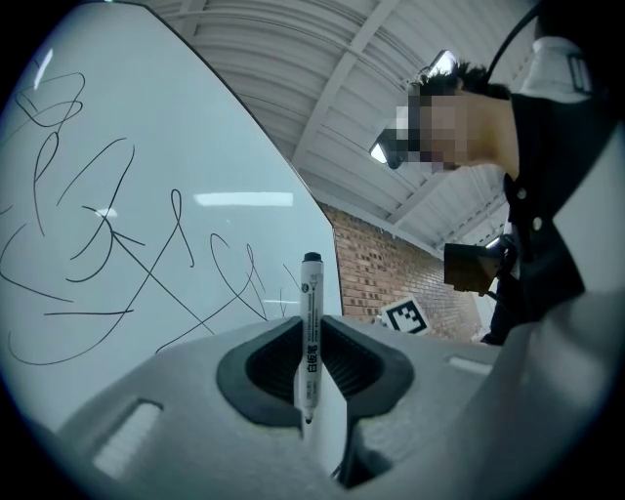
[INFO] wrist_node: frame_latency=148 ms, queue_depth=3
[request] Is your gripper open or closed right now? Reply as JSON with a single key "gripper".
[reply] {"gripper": "closed"}
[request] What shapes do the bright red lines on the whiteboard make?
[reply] The lines on the whiteboard are dark, not bright red, and they form loose loops and scribbles.
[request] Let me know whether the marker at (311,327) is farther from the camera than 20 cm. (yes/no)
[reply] No
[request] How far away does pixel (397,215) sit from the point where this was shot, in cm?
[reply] The distance between the lens and pixel (397,215) is 210.2 cm.
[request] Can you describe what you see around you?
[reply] A whiteboard covered in dark scribbles fills the left side, and a white pen-shaped marker with a dark cap stands upright in front of me. On the right is a person in dark clothing with a pixelated face, and behind them are a brick wall, a black-and-white square tag and a pale ribbed ceiling.
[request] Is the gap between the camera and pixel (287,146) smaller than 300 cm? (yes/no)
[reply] Yes
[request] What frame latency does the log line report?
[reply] 148 ms
